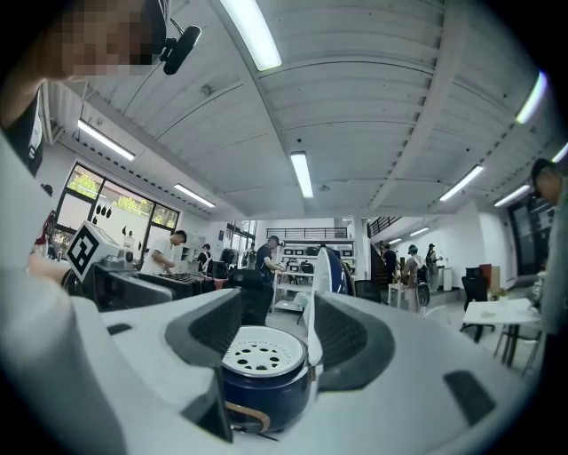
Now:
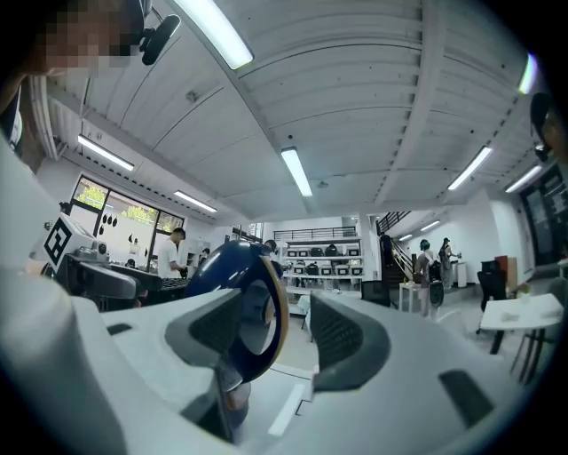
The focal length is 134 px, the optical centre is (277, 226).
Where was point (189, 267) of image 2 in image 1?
[184, 261]
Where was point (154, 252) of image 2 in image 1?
[148, 246]
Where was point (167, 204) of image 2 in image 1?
[163, 197]
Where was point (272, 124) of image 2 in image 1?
[284, 127]
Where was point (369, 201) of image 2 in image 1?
[364, 205]
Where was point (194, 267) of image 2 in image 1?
[189, 262]
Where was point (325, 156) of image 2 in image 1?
[329, 162]
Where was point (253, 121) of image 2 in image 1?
[268, 122]
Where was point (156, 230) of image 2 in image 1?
[151, 223]
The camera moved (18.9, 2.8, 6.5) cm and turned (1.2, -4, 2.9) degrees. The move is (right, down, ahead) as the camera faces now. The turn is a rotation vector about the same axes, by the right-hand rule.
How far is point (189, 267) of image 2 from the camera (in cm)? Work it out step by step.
Match in image 1: (184, 261)
Lens distortion: too large to triangulate
Estimated depth ≈ 356.8 cm
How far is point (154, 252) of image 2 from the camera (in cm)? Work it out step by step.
Match in image 1: (148, 246)
Lens distortion: too large to triangulate
Estimated depth ≈ 309.4 cm
